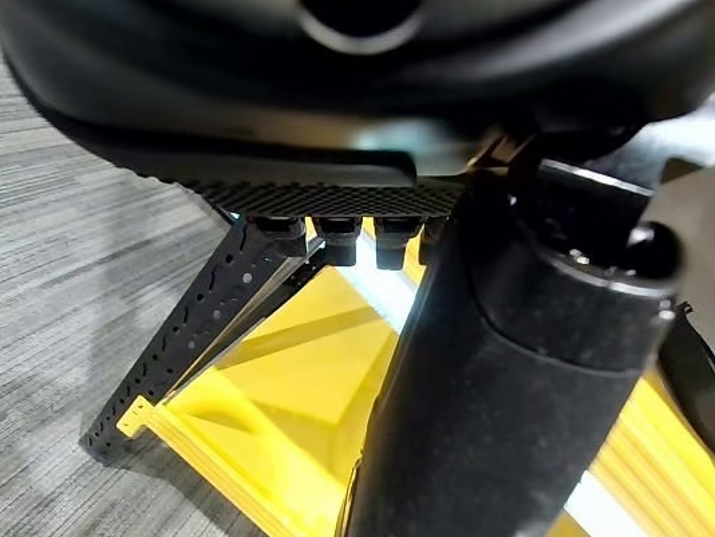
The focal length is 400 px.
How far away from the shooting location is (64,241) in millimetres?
692

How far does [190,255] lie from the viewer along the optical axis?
32.80 inches

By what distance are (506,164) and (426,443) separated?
0.158 ft

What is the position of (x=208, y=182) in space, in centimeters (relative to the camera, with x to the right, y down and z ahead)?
(-2.5, -1.4, 7.0)

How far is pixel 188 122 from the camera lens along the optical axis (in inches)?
2.21

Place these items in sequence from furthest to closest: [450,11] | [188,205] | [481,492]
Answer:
[188,205]
[481,492]
[450,11]

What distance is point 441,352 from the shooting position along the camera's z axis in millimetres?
65

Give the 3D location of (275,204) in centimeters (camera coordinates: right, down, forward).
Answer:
(-1.8, -1.4, 9.0)

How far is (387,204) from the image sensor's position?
3.34 inches

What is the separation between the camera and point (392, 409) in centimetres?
7.5

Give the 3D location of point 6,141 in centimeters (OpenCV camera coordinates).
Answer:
(-60.8, -21.9, 73.3)

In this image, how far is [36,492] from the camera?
0.488 metres

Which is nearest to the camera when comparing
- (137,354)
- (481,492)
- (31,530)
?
(481,492)

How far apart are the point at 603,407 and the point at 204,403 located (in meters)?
0.573

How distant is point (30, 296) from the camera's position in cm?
61.1

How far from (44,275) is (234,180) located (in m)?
0.732

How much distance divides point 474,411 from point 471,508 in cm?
1.9

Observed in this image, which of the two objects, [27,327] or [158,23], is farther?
[27,327]

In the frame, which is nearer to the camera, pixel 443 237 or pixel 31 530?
pixel 443 237

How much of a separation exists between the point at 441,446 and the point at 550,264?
36mm

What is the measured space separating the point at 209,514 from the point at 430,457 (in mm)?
634

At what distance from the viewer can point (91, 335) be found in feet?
2.063

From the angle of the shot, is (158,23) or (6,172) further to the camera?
(6,172)
